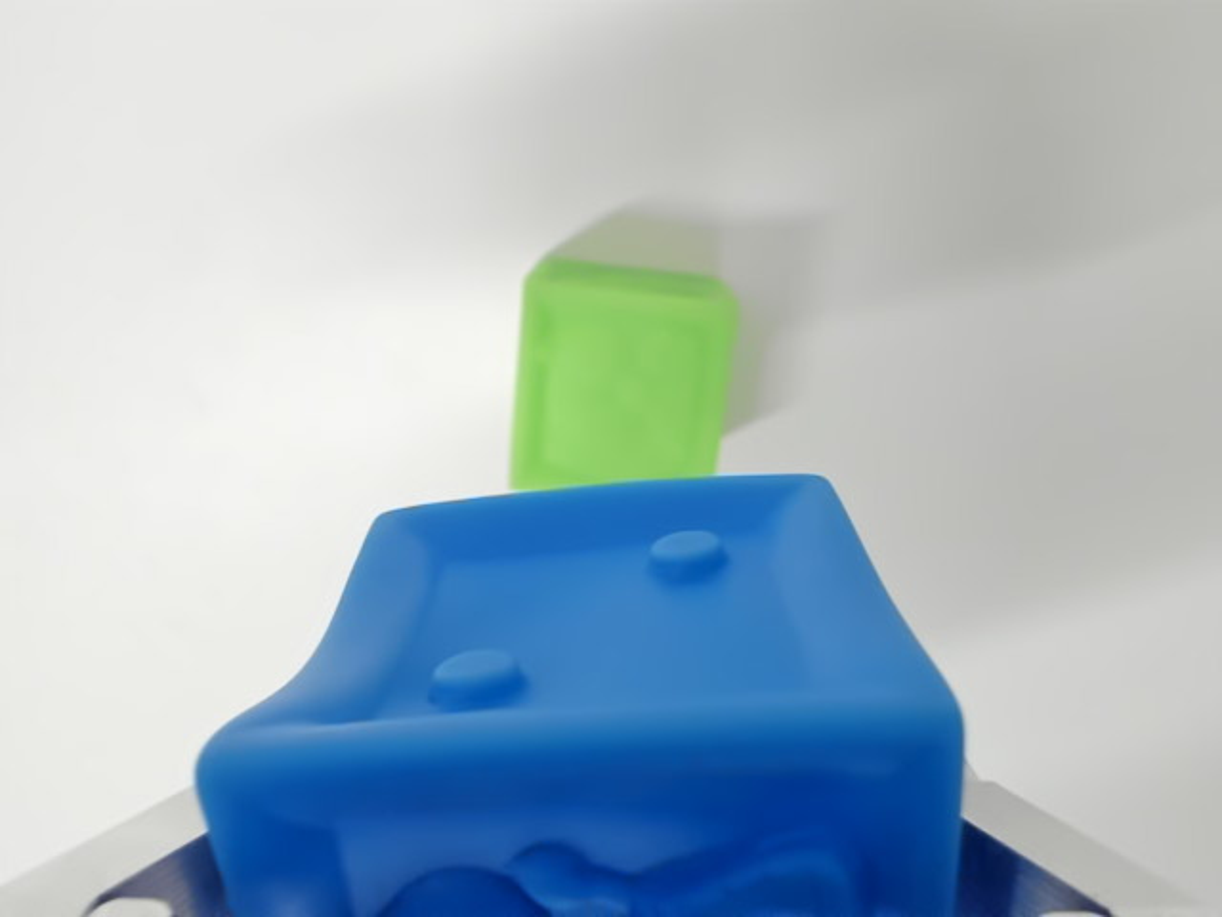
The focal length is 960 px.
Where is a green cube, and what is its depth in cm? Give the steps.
Pixel: (625, 344)
Edges: (520, 372), (725, 388)
Apparent size = sqrt((725 - 520)**2 + (388 - 372)**2) = 206 px
Actual size ~ 5.2 cm
Distance = focal length * actual size / apparent size = 960 * 5.2 / 206 = 24.2 cm
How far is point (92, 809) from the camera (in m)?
0.340
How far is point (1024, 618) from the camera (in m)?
0.315
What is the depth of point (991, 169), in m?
0.274
